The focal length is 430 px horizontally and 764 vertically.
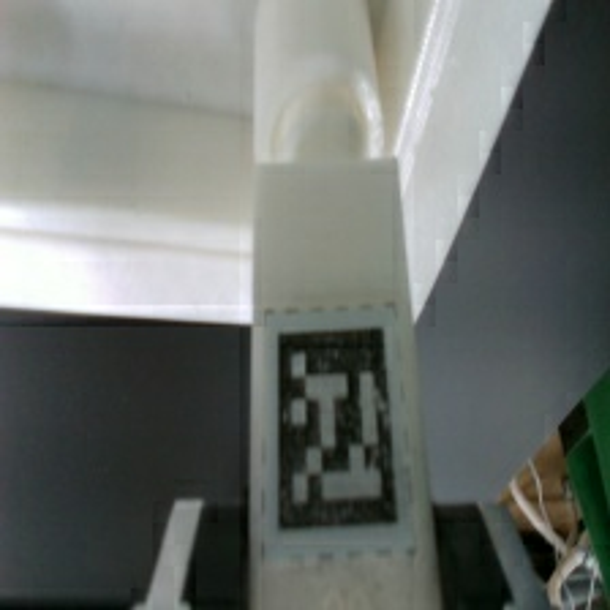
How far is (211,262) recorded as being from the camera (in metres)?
0.128

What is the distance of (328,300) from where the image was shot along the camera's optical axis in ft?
0.246

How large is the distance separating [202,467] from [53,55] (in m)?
0.175

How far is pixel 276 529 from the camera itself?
0.066 meters

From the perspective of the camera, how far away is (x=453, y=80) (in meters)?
0.103

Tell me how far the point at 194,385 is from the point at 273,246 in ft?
0.501

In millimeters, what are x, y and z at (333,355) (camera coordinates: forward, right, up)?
(73, 4, -5)

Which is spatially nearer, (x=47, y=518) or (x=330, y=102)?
(x=330, y=102)

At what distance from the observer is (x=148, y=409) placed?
22.7 cm

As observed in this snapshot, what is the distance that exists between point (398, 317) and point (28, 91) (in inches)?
4.47

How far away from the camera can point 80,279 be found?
0.127 metres

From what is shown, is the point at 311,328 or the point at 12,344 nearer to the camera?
the point at 311,328

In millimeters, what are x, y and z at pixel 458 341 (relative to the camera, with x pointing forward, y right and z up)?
(215, 74, -12)

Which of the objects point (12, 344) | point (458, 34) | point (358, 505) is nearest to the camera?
point (358, 505)

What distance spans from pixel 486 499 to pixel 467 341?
0.146 m

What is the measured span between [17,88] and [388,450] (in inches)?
4.73

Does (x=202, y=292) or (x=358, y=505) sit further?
(x=202, y=292)

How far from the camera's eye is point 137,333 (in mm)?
193

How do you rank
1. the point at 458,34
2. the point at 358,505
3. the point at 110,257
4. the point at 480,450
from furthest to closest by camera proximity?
the point at 480,450, the point at 110,257, the point at 458,34, the point at 358,505

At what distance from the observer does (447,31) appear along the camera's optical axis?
96 mm

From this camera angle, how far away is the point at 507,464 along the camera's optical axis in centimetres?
29.6

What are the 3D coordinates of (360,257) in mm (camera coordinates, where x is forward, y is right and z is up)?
(77, 9, 4)
